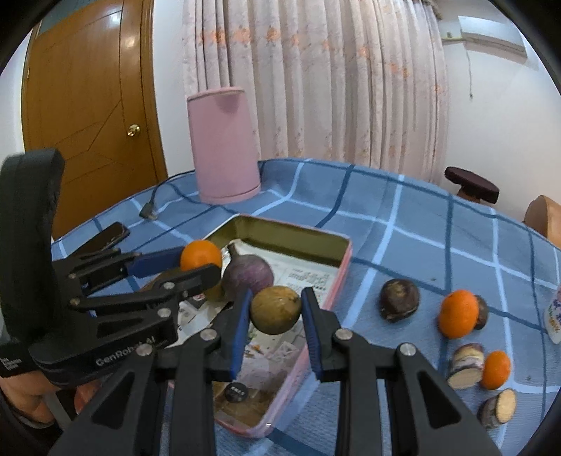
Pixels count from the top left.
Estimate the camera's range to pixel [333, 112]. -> 109.9 centimetres.
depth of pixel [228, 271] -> 18.8 centimetres.
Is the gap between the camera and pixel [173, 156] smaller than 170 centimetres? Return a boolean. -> True
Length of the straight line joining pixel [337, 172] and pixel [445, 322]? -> 33.4 centimetres.
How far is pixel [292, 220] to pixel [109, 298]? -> 28.8 centimetres.
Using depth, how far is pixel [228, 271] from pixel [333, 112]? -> 127.6 centimetres.
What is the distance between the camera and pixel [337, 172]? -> 39.7 centimetres.
